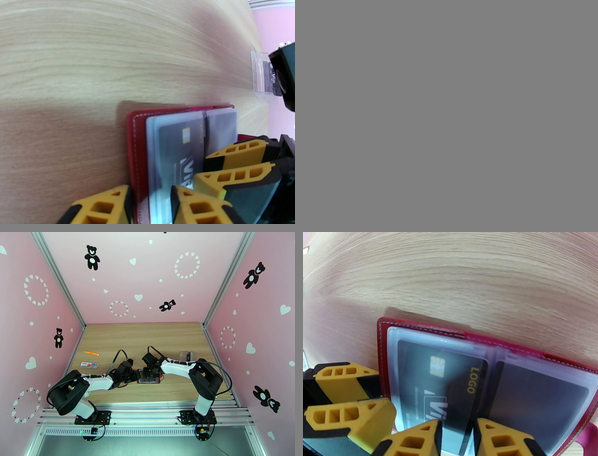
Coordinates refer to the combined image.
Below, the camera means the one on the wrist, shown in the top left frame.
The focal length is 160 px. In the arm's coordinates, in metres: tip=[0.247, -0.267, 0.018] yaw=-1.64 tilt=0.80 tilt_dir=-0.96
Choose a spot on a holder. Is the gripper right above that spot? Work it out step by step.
Holder: pixel (267, 79)
Going straight down, the gripper lands at: (149, 189)
Offset right in the picture ≈ 0.318 m
Offset up in the picture ≈ 0.127 m
Picture right, in the arm's axes = (cos(yaw), sin(yaw)) = (cos(-1.64), sin(-1.64)) = (-0.069, -0.998)
Picture up, in the arm's axes = (-sin(yaw), cos(yaw)) = (0.998, -0.069)
Move = offset right × picture right + offset up × picture up = 0.318 × (-0.069, -0.998) + 0.127 × (0.998, -0.069) = (0.105, -0.326) m
Goal = tip + move = (0.247, -0.267) + (0.105, -0.326) = (0.352, -0.593) m
Length of the move = √(0.105² + (-0.326)²) = 0.342 m
Lined up (within 0.02 m)? 0.342 ≥ 0.02, so no
